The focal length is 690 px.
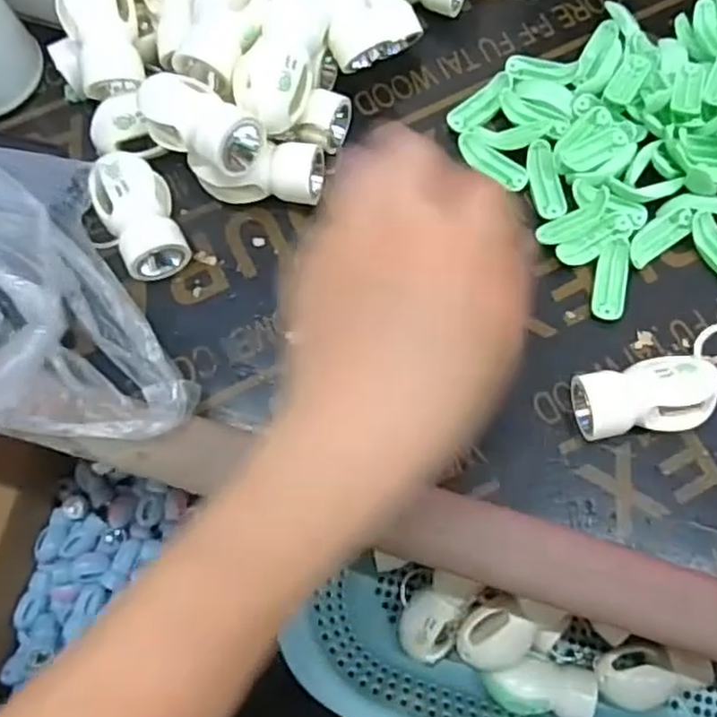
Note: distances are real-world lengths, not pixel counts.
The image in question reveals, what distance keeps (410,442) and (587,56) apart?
258mm

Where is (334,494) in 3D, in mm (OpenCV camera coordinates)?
(-7, 47, 242)

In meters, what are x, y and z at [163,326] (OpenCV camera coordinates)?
(-0.095, -0.016, 0.359)

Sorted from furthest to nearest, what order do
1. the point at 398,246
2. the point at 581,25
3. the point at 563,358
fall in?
the point at 581,25 → the point at 563,358 → the point at 398,246

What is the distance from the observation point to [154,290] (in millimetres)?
361

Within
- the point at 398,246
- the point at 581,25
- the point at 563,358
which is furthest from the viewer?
the point at 581,25

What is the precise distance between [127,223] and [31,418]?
10.0 centimetres

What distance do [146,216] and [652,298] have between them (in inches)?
10.04

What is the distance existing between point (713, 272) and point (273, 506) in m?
0.246

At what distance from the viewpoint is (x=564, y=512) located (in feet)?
1.012

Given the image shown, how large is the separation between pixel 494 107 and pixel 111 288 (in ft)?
0.708

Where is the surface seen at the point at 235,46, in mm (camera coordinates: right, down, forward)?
(-58, -152, 342)

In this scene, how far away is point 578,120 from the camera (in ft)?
1.167

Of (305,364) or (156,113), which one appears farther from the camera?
(156,113)

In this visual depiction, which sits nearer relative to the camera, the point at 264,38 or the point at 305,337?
the point at 305,337

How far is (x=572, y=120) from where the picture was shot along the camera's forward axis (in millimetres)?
357

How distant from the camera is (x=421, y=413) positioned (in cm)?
23.8

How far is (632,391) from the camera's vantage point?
29.3 centimetres

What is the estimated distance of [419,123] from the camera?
1.227 ft

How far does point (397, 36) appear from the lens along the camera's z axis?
1.197 ft

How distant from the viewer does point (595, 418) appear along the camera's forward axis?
294 millimetres

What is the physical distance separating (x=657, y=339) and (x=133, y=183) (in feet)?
0.882

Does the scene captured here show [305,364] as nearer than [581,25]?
Yes
